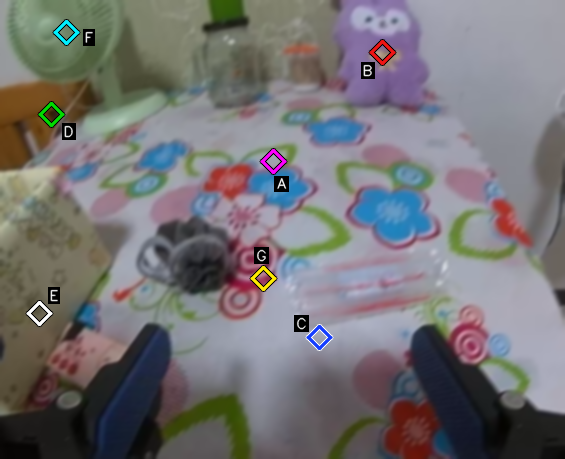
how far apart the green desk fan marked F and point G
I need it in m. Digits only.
0.46
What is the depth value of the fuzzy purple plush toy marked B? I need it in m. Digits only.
0.44
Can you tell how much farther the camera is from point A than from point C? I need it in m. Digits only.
0.17
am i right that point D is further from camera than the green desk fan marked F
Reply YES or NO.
YES.
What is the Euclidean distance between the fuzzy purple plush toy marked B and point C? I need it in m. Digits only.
0.42
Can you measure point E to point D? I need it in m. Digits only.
0.73
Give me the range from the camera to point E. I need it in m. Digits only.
0.19
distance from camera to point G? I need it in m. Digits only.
0.25
